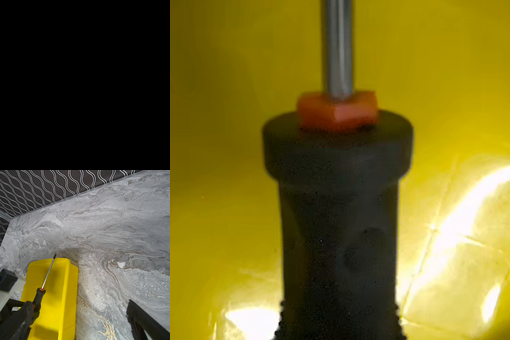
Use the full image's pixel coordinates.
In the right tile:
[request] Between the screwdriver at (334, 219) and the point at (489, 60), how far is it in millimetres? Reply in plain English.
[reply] 108 mm or so.
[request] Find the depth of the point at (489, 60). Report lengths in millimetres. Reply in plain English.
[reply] Around 151 mm.
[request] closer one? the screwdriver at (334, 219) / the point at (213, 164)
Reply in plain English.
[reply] The screwdriver at (334, 219) sits closer.
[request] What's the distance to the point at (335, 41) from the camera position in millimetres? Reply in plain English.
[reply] Its depth is about 70 mm.
